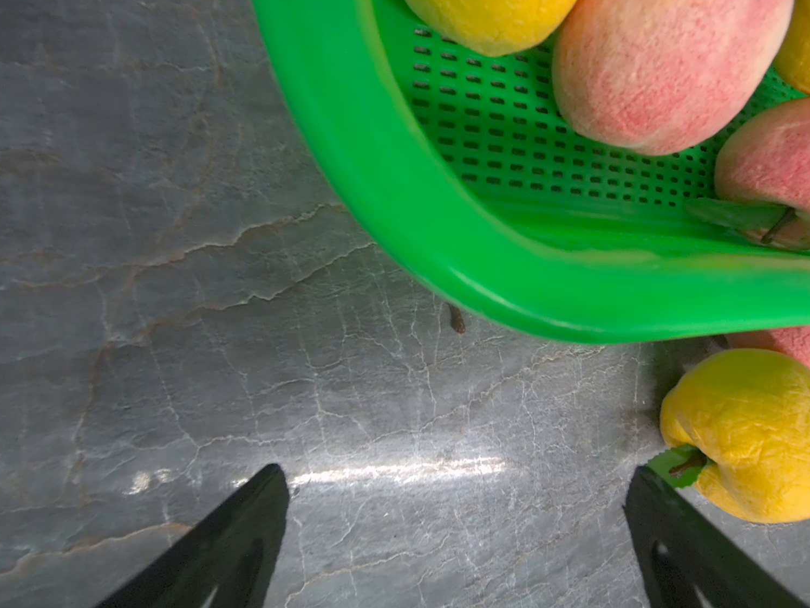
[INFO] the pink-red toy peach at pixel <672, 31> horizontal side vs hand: Right
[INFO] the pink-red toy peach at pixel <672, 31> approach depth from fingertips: 7.3 cm
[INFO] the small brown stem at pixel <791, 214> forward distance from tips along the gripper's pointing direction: 11.6 cm
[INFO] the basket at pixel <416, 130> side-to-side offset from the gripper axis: 0.6 cm to the left
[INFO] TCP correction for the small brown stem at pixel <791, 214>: 17.3 cm to the right; 3.3 cm up
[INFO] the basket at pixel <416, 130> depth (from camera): 5.8 cm
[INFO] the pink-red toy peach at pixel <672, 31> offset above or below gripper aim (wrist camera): 10.2 cm up
